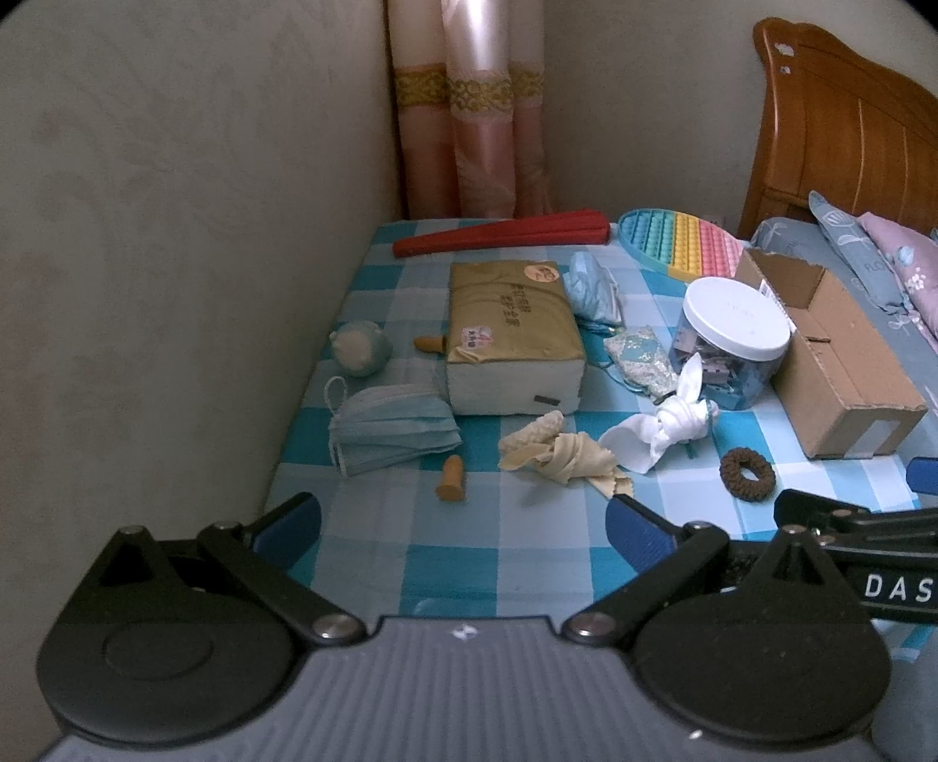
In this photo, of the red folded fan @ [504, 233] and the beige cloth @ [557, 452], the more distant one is the red folded fan.
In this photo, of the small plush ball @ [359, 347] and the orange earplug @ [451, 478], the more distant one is the small plush ball.
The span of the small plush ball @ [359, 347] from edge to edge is 4.6 centimeters.
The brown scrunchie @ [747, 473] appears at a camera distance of 27.0 centimeters.
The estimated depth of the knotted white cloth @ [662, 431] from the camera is 27.5 centimeters.
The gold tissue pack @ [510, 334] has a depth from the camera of 29.5 centimeters.
